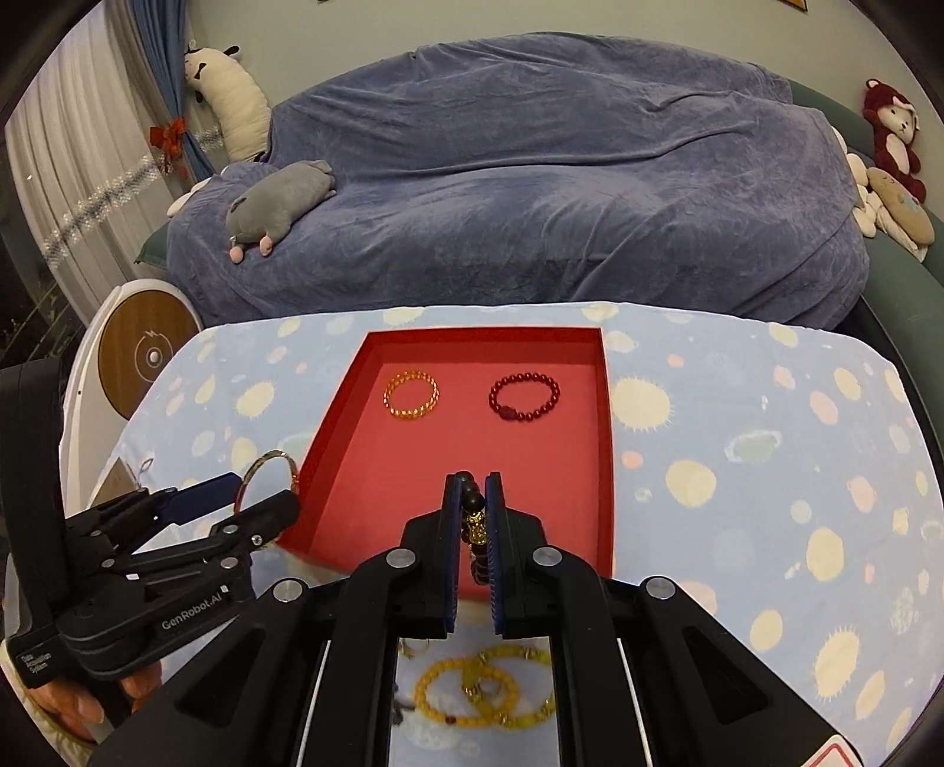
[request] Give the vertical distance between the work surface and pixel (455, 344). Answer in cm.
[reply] 2.7 cm
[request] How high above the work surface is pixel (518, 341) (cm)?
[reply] 3.2 cm
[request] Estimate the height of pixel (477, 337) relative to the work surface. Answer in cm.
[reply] 3.6 cm
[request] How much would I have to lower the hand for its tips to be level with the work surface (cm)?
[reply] 15.2 cm
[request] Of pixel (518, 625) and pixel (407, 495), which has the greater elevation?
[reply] Pixel (518, 625)
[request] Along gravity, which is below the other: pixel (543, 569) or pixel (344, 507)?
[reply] Pixel (344, 507)
